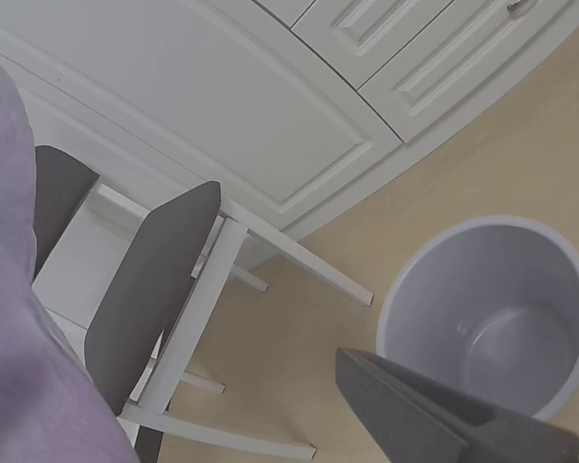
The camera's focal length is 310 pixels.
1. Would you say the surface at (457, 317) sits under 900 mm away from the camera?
Yes
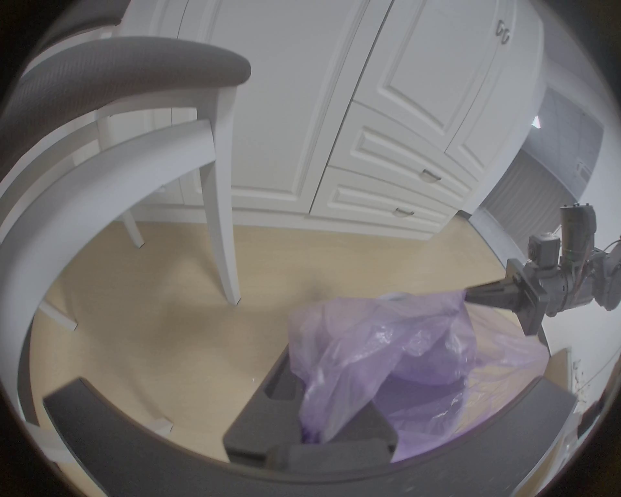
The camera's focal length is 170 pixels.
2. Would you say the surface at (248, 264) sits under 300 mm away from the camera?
No
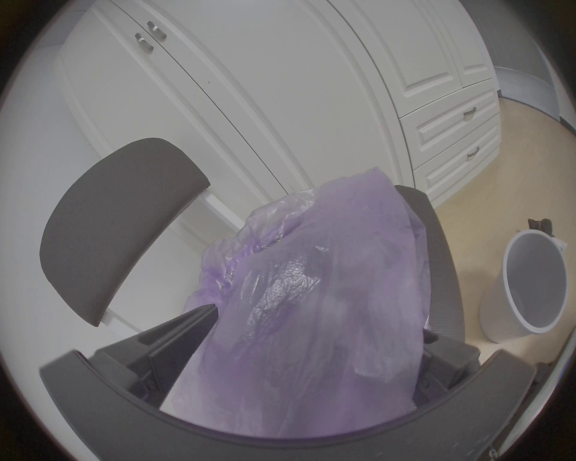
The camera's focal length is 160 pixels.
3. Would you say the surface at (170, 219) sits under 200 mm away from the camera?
No
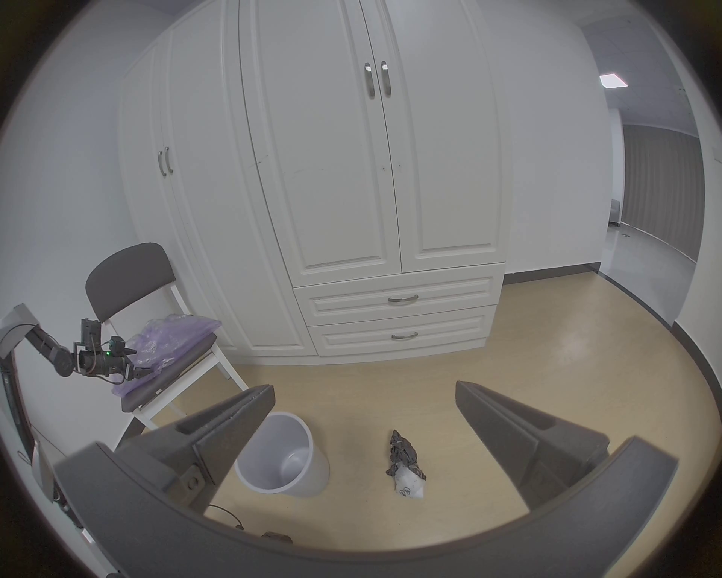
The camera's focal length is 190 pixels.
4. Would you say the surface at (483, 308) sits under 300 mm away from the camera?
No
